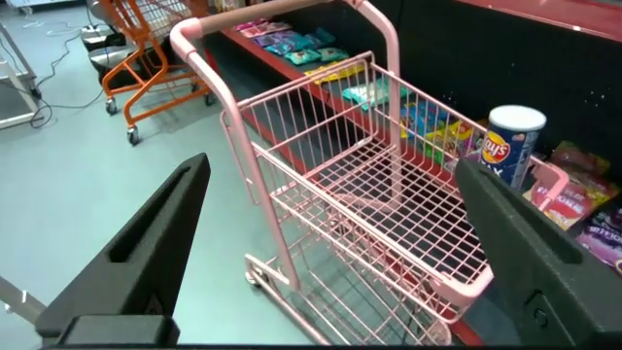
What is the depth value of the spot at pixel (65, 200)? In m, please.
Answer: 1.509 m
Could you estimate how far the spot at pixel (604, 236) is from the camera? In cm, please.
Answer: 63.5 cm
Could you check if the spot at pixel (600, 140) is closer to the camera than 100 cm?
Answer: yes
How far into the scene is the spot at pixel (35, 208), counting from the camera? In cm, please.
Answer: 147.5 cm
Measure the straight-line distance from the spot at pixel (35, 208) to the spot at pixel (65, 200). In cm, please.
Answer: 12.7 cm
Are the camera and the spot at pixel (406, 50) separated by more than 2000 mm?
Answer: no
